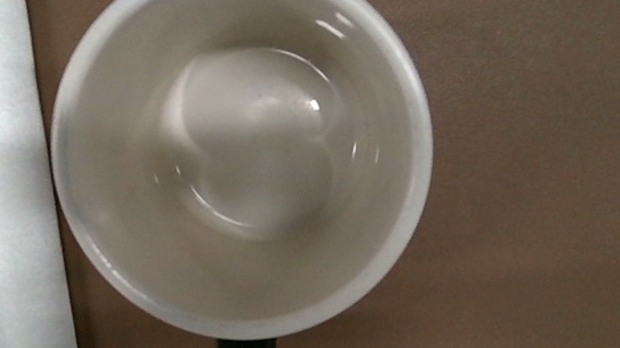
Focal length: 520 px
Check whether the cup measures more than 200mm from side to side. No
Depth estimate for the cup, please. 208mm
